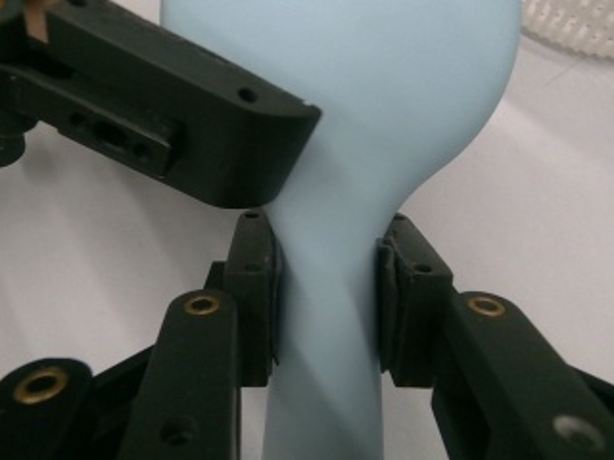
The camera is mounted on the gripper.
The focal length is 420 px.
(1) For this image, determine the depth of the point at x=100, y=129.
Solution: roughly 0.064 m
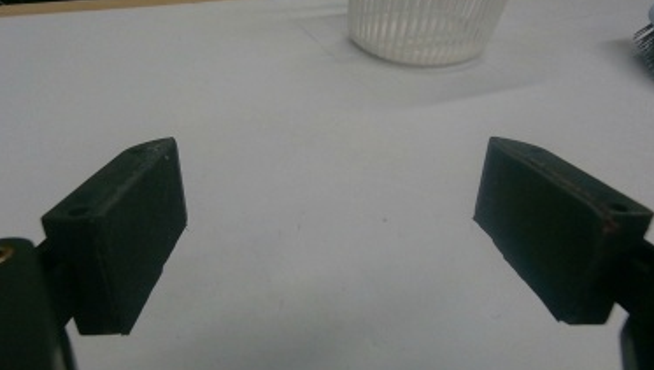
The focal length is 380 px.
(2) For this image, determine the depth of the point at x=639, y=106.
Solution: roughly 0.299 m
